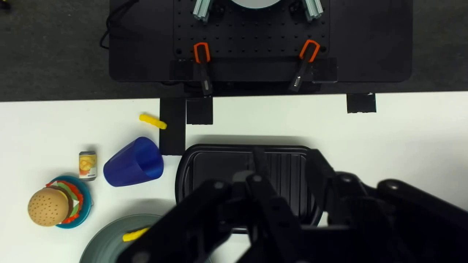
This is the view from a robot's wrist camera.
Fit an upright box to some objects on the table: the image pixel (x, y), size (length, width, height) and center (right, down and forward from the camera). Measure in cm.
- blue plastic cup: [141, 161], [8.9, 7.5, 6.8], [-18.1, 5.6, 47.3] cm
- small food can: [87, 159], [5.1, 2.5, 1.9], [-27.4, 6.5, 50.7] cm

